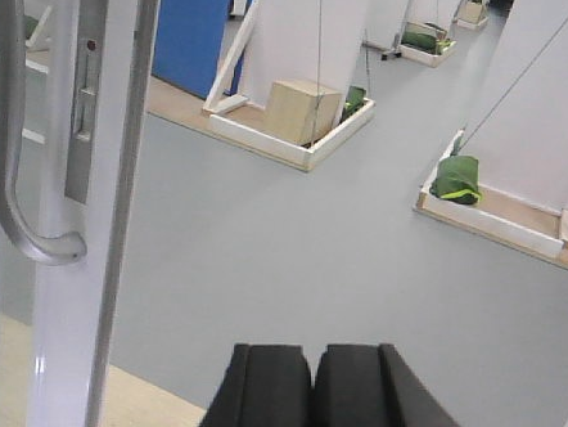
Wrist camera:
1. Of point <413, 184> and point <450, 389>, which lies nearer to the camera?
Comparing point <413, 184> and point <450, 389>, the smaller distance from the camera belongs to point <450, 389>.
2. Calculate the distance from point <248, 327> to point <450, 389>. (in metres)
distance from point <248, 327> to point <450, 389> is roughly 0.59 meters
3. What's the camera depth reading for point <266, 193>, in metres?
The scene depth at point <266, 193> is 2.61 meters.
